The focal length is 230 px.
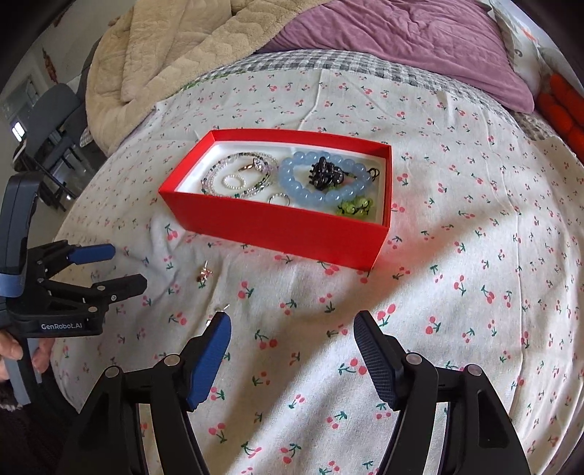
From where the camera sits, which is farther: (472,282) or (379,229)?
(472,282)

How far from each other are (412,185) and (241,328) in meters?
0.208

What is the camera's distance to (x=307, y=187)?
0.167 metres

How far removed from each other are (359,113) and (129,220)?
342 mm

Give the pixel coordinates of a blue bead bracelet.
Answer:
[321,190]

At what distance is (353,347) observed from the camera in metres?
0.136

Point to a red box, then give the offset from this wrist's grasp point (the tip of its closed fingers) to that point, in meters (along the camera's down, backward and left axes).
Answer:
(277,227), offset (-0.057, -0.024, 0.012)

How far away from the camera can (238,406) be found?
0.130 m

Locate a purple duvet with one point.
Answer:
(402, 37)

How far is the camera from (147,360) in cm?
14.9

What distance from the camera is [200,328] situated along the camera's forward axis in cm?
16.3

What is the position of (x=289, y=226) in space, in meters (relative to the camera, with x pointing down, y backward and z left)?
(-0.020, -0.148, 0.002)

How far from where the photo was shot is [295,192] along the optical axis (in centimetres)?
16.1

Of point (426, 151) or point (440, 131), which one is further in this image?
point (440, 131)

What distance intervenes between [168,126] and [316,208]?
0.364m

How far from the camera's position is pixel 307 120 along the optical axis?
25.9cm

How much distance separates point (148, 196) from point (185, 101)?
29.8 centimetres

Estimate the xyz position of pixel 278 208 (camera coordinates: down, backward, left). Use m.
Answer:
(-0.030, -0.134, 0.009)

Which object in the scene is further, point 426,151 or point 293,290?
point 426,151

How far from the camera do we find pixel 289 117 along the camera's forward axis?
270 mm

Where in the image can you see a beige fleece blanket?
(157,55)

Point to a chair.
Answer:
(47,121)
